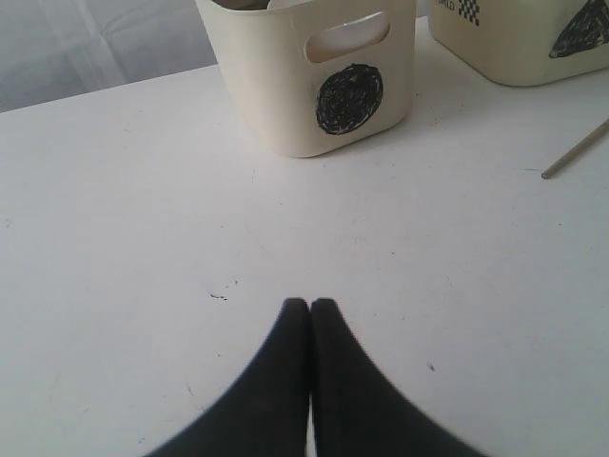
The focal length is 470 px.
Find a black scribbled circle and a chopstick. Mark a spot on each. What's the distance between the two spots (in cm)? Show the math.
Black scribbled circle: pixel (349, 97), depth: about 43.0 cm
Chopstick: pixel (584, 145), depth: about 40.9 cm
Gap in the image plane: about 20.6 cm
Depth gap = 43.0 - 40.9 = 2.1 cm
Total distance = sqrt(gap in the image plane^2 + depth gap^2) = sqrt(20.6^2 + 2.1^2) = 20.7 cm
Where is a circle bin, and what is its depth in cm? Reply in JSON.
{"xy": [316, 70], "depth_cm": 39.8}
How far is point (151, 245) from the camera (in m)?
0.405
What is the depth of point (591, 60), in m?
0.477
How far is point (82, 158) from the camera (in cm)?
54.9
